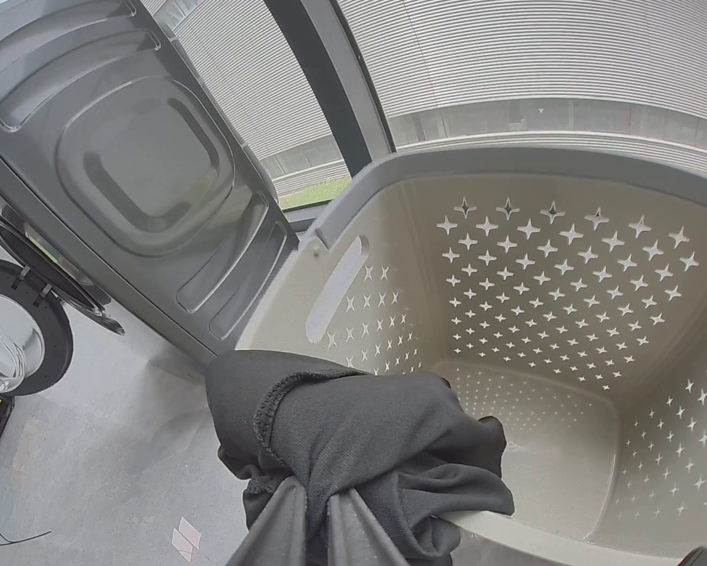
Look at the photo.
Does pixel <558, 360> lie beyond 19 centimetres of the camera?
Yep.
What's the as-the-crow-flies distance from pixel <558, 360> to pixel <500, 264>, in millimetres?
That's roughly 189 millimetres.
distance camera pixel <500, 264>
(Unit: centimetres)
Pixel <500, 264> sits about 29.1 centimetres away.
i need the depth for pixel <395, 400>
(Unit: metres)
About 0.095 metres.
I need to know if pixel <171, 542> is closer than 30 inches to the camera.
Yep.
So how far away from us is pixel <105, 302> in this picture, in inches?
It's 13.0 inches away.
